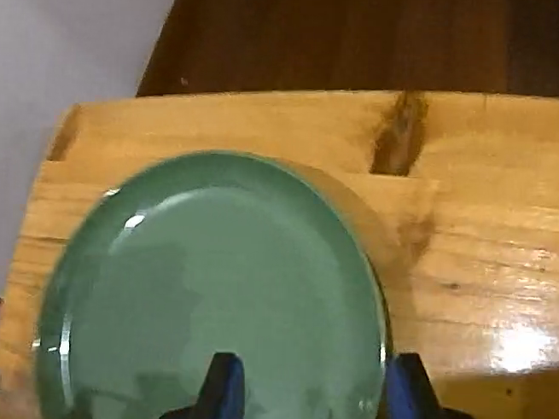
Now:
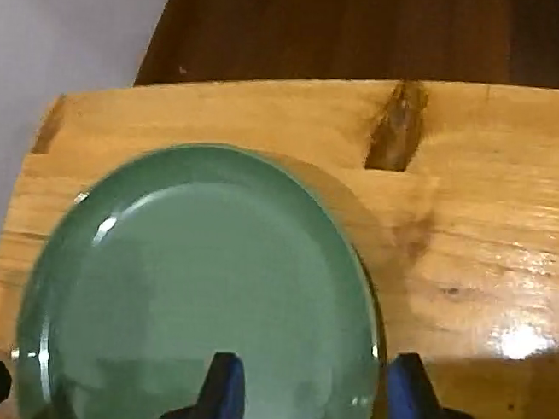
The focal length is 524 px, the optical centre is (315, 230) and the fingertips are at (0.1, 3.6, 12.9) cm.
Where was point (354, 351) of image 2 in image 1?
[361, 350]
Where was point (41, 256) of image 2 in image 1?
[60, 259]
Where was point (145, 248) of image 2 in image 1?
[160, 252]
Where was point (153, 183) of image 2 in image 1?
[167, 188]
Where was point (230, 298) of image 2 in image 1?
[239, 300]
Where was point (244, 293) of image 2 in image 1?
[256, 293]
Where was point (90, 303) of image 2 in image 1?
[108, 306]
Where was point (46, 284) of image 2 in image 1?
[65, 287]
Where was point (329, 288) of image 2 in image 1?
[338, 290]
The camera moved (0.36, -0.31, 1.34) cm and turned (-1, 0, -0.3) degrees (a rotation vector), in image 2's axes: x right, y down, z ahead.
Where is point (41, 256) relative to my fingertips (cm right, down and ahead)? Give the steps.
Match in image 1: (60, 259)
Lens distortion: too large to triangulate
Depth ≈ 23.2 cm
Right of the camera ≈ -13.5 cm
Down from the camera ≈ 1.3 cm
Offset = (right, down, depth) - fingertips = (-13.5, 1.3, 23.2) - (0.1, 3.6, 12.9) = (-13.6, -2.3, 10.3) cm
Is that point where the fingertips would close? no
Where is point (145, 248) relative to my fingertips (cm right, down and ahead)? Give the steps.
Match in image 1: (160, 252)
Lens distortion: too large to triangulate
Depth ≈ 22.4 cm
Right of the camera ≈ -7.6 cm
Down from the camera ≈ 0.8 cm
Offset = (right, down, depth) - fingertips = (-7.6, 0.8, 22.4) - (0.1, 3.6, 12.9) = (-7.7, -2.8, 9.5) cm
Is that point where the fingertips would close? no
